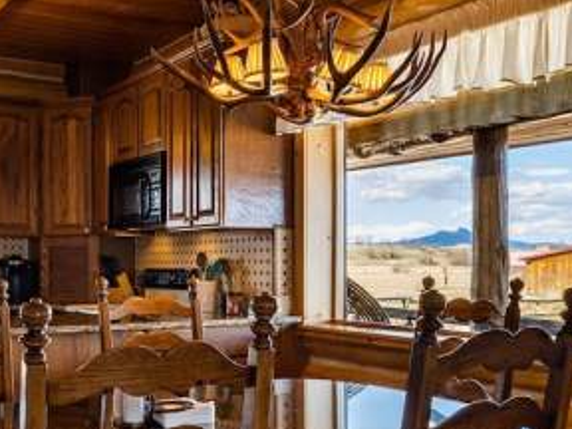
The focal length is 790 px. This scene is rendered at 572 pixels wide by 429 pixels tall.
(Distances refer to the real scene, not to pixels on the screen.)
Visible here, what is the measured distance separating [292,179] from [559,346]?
2.79 m

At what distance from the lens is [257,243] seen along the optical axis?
4.43 m

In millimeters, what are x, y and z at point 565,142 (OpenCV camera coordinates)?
(1086, -282, 3388)

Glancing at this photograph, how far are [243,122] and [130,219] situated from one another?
114 centimetres

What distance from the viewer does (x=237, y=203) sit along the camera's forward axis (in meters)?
4.12

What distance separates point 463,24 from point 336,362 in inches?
66.9

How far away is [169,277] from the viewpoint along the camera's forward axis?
196 inches

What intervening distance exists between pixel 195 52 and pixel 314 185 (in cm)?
205

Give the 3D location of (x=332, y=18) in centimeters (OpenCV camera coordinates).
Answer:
(11, -51, 216)

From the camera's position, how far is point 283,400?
235 cm

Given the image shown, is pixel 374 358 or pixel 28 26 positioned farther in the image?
pixel 28 26

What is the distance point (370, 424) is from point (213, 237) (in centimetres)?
272

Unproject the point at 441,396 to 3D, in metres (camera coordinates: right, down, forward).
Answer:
(0.46, 0.55, 2.46)

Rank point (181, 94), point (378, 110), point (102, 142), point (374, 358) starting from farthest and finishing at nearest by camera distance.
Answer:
1. point (102, 142)
2. point (181, 94)
3. point (374, 358)
4. point (378, 110)

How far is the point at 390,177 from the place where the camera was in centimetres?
413

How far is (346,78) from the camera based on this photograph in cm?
215

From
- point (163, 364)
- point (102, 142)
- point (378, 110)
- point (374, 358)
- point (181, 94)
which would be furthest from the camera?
point (102, 142)

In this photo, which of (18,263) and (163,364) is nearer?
(163,364)

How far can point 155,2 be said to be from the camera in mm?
4305

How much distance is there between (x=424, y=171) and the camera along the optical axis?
3957 mm

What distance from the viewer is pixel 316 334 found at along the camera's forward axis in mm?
4115

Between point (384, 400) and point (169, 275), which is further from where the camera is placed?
point (169, 275)

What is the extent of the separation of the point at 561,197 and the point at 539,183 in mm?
114
